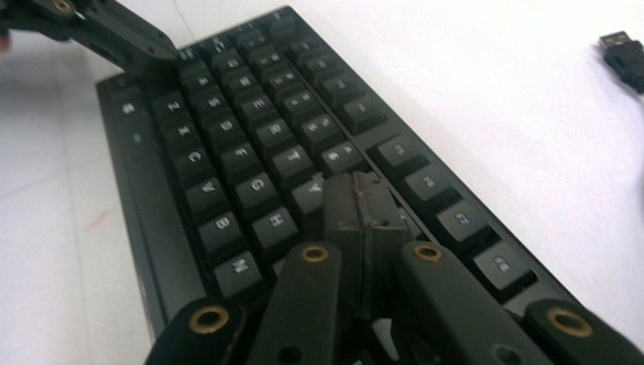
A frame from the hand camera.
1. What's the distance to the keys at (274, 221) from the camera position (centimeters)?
About 12.5 cm.
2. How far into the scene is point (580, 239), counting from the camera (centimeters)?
Roughly 13.7 cm from the viewpoint.
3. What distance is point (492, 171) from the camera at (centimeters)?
Around 15.7 cm.
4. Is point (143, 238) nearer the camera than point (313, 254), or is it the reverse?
That would be point (313, 254).
